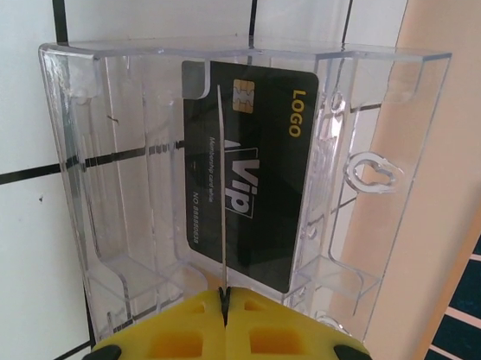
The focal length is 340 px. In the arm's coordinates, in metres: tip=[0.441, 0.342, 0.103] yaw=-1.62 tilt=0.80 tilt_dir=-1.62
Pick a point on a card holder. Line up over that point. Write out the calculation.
Card holder: pixel (80, 189)
Where the gripper would land: (83, 205)
Offset right in the image: about 0.000 m
Offset up in the image: about 0.007 m
Image right, in the arm's axes = (cos(yaw), sin(yaw)) = (cos(-1.62), sin(-1.62)) = (-0.049, -0.999)
Image up, in the arm's axes = (-sin(yaw), cos(yaw)) = (0.999, -0.049)
Move = offset right * image right + offset up * image up = 0.000 * (-0.049, -0.999) + 0.007 * (0.999, -0.049) = (0.007, 0.000) m
Target = tip + move = (0.441, 0.342) + (0.007, 0.000) = (0.448, 0.342) m
Distance to move = sqrt(0.007^2 + 0.000^2) = 0.007 m
Lined up to begin with (within 0.02 m)? 0.007 < 0.02, so yes
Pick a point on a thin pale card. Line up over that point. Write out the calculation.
Thin pale card: pixel (223, 189)
Where the gripper would land: (83, 205)
Offset right in the image: about 0.040 m
Offset up in the image: about 0.008 m
Image right, in the arm's axes = (cos(yaw), sin(yaw)) = (cos(-1.62), sin(-1.62)) = (-0.049, -0.999)
Image up, in the arm's axes = (-sin(yaw), cos(yaw)) = (0.999, -0.049)
Move = offset right * image right + offset up * image up = 0.040 * (-0.049, -0.999) + 0.008 * (0.999, -0.049) = (0.006, -0.040) m
Target = tip + move = (0.441, 0.342) + (0.006, -0.040) = (0.447, 0.302) m
Distance to move = sqrt(0.006^2 + (-0.040)^2) = 0.040 m
Lined up to begin with (within 0.02 m)? 0.040 >= 0.02, so no
